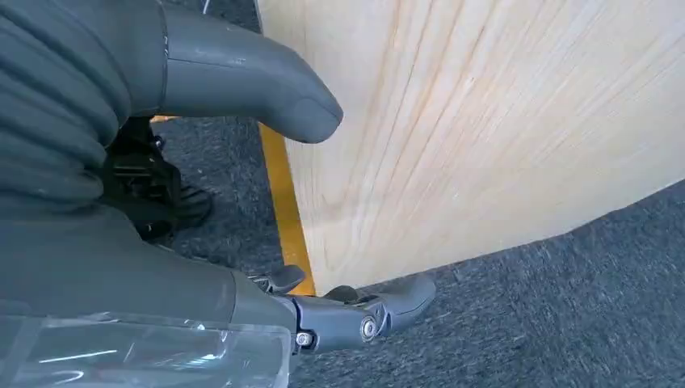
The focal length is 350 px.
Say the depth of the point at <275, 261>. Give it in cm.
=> 67.4 centimeters.
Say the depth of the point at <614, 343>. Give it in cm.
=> 71.7 centimeters.
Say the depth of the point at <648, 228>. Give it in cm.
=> 81.0 centimeters.
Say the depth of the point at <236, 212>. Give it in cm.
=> 69.8 centimeters.
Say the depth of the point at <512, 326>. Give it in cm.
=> 71.6 centimeters.
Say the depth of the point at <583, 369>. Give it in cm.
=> 69.4 centimeters.
